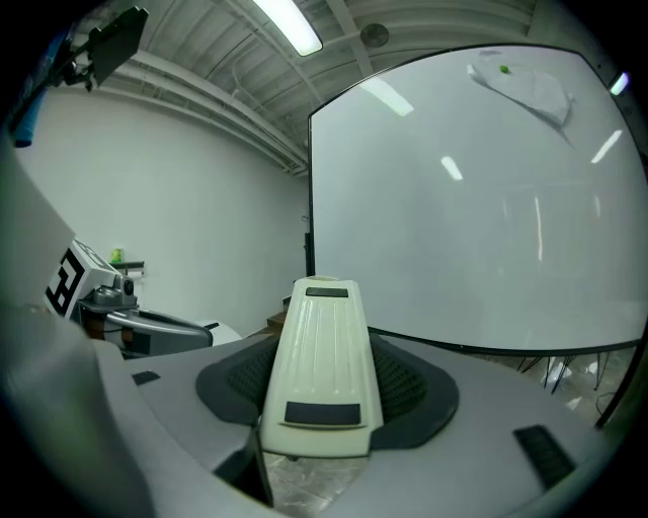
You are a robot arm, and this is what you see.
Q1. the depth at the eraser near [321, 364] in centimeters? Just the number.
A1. 5.6

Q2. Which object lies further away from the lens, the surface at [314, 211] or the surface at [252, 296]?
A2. surface at [252, 296]

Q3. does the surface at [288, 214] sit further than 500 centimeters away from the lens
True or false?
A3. false

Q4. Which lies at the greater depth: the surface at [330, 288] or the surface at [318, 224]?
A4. surface at [318, 224]

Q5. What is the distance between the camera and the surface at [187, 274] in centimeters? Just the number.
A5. 122.1

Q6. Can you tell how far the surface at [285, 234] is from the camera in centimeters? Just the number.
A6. 254.9

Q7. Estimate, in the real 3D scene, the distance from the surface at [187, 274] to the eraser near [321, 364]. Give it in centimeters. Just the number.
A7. 178.7

